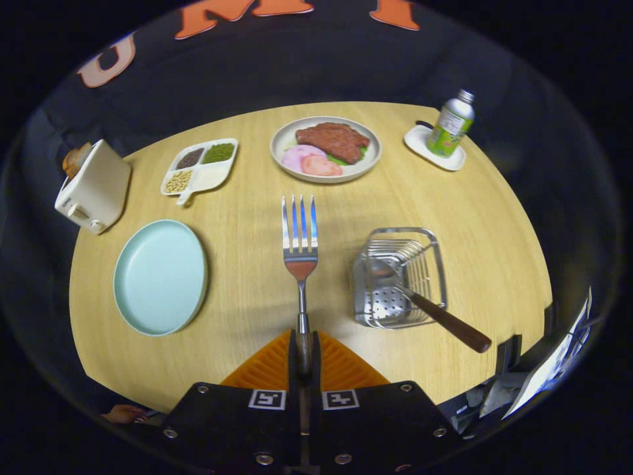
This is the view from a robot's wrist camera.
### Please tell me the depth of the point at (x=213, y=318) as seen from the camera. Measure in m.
Depth: 0.265 m.

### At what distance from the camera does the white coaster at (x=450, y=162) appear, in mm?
Roughly 361 mm.

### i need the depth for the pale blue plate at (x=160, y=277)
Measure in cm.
It's 28.7 cm away.

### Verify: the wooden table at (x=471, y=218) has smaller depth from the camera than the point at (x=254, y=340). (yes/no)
no

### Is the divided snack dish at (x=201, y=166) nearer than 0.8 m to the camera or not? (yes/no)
yes

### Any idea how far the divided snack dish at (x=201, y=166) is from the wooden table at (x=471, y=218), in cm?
Just about 52.9 cm.

